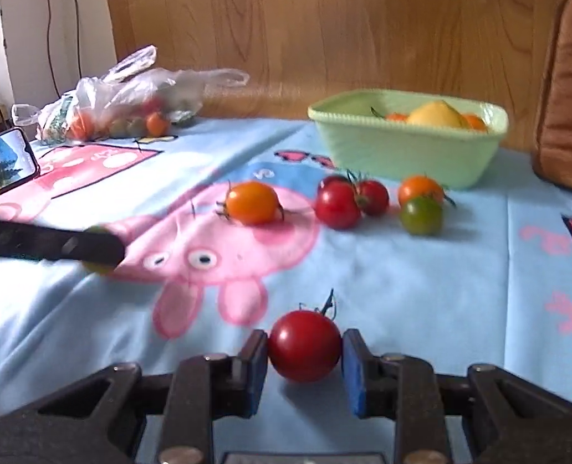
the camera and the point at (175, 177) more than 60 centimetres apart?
No
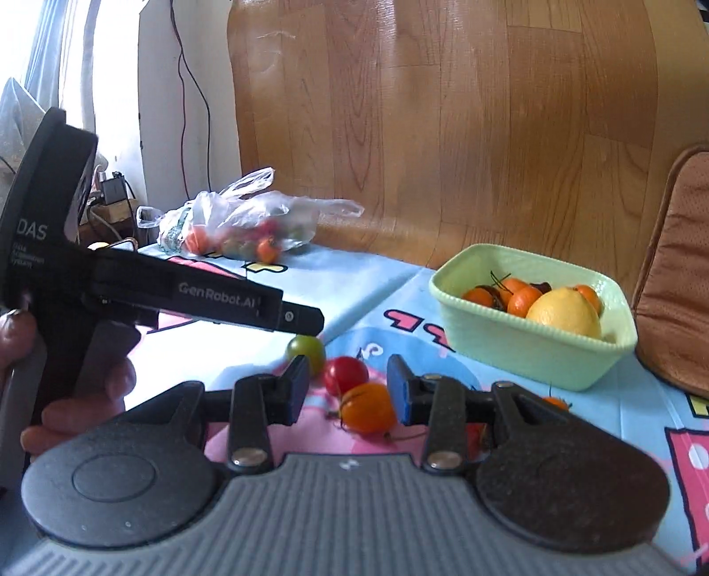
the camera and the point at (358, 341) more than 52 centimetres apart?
No
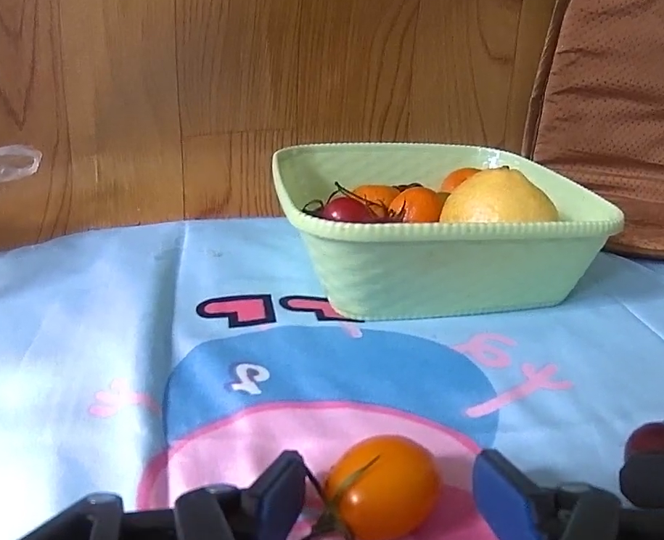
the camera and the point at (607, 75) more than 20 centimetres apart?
Yes
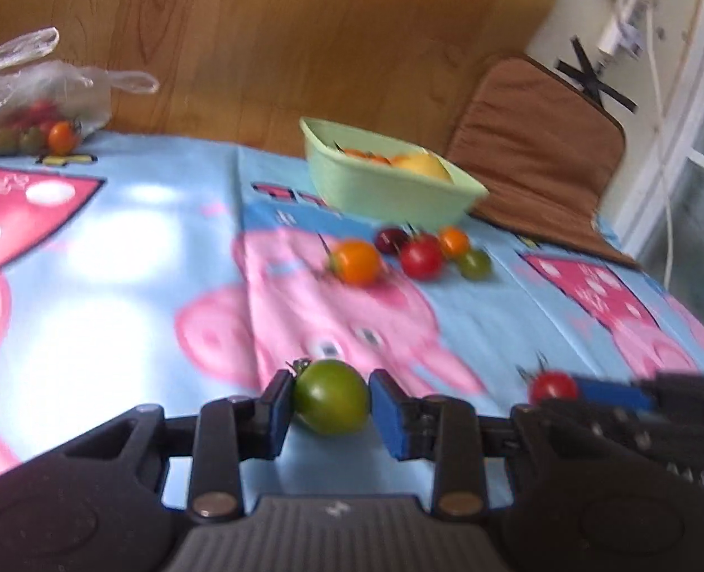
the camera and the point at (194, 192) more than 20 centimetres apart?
Yes
